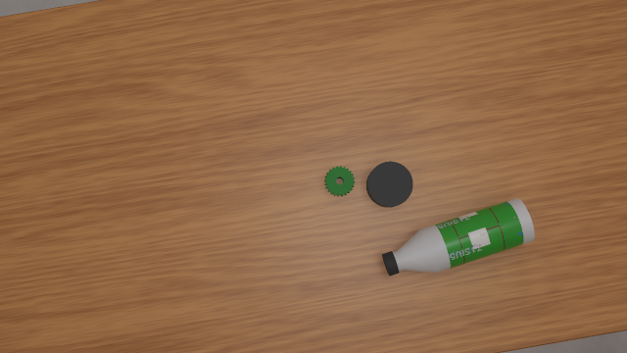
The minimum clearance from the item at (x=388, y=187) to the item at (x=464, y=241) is 42mm.
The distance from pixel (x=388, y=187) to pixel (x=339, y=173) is 68mm.
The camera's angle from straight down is 5°.
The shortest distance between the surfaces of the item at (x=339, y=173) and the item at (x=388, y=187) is 16mm.
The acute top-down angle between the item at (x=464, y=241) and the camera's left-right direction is 18°.
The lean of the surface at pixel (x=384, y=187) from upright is 90°.
